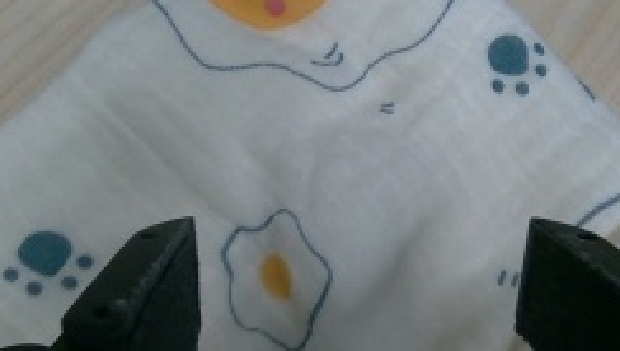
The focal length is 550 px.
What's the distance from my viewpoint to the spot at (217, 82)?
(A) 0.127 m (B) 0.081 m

(A) 0.127 m

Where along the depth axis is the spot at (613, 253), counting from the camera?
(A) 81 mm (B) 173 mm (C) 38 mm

(A) 81 mm

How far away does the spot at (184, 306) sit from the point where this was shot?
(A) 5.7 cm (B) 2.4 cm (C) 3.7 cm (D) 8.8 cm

(D) 8.8 cm

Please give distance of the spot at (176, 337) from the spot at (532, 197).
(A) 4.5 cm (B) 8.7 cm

(B) 8.7 cm

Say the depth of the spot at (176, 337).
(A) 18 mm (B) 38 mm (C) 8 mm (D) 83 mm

(D) 83 mm

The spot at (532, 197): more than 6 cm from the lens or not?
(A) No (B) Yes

(B) Yes

